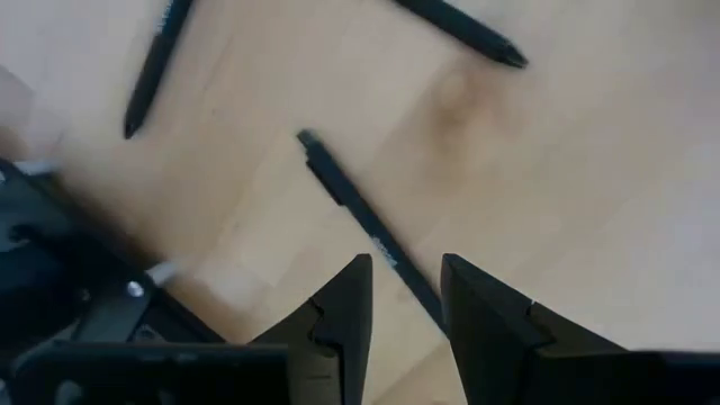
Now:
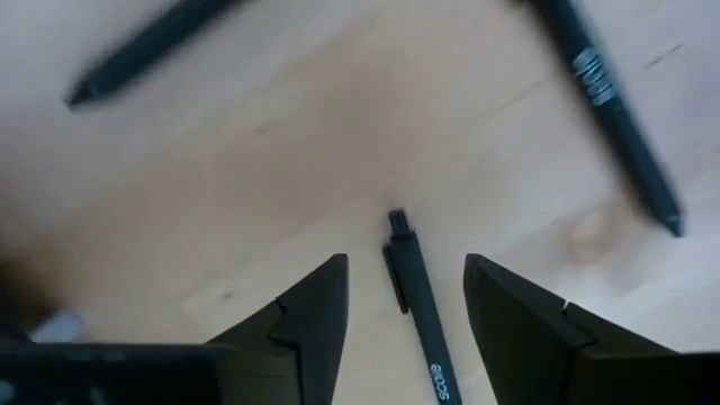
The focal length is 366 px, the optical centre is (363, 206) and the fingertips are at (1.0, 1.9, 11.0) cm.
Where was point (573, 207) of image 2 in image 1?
[432, 77]
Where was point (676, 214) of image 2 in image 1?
[505, 42]
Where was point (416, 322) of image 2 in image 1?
[352, 212]
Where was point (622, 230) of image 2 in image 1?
[480, 80]
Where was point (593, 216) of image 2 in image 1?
[452, 79]
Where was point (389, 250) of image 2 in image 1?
[310, 164]
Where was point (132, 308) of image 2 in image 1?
[196, 249]
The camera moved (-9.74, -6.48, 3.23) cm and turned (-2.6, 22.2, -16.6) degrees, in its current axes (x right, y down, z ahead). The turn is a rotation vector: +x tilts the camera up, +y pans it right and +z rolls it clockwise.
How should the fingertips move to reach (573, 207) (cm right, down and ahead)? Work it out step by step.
In image 1: (432, 77)
Lens distortion: small
With the camera's turn undone = (432, 77) rotated by (2.6, -22.2, 16.6) degrees = (327, 65)
Disparity in x = 327 - 573 = -246 px
Pixels from centre = 327 - 363 = -36 px
Depth = (focal length × move right - pixels from centre × move ahead) / disparity = (366 × (-9.74) - (-36) × 3.23) / (-246) = (-3564.84 - (-116.28)) / (-246) = -3448.56 / (-246) = 14.0 cm
Right of the camera = (x - centre x) × depth / focal length = (573 - 363) × 14.0 / 366 = 8.0 cm
Down from the camera = (y - centre y) × depth / focal length = (207 - 206) × 14.0 / 366 = 0.0 cm
Offset = (right, down, depth) - fingertips = (8.0, 0.0, 14.0) - (1.0, 1.9, 11.0) = (7.0, -1.9, 3.0) cm
Would closing now pinch that exact spot? no
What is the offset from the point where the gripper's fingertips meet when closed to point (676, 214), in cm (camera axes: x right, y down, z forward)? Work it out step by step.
In image 1: (505, 42)
Lens distortion: small
With the camera's turn undone = (505, 42) rotated by (2.6, -22.2, 16.6) degrees = (399, 62)
Disparity in x = 399 - 676 = -277 px
Pixels from centre = 399 - 363 = 36 px
Depth = (focal length × move right - pixels from centre × move ahead) / disparity = (366 × (-9.74) - 36 × 3.23) / (-277) = (-3564.84 - 116.28) / (-277) = -3681.12 / (-277) = 13.3 cm
Right of the camera ≈ 11.6 cm
Down from the camera ≈ 0.3 cm
Offset = (right, down, depth) - fingertips = (11.6, 0.3, 13.3) - (1.0, 1.9, 11.0) = (10.6, -1.6, 2.3) cm
Would closing now pinch that exact spot? no
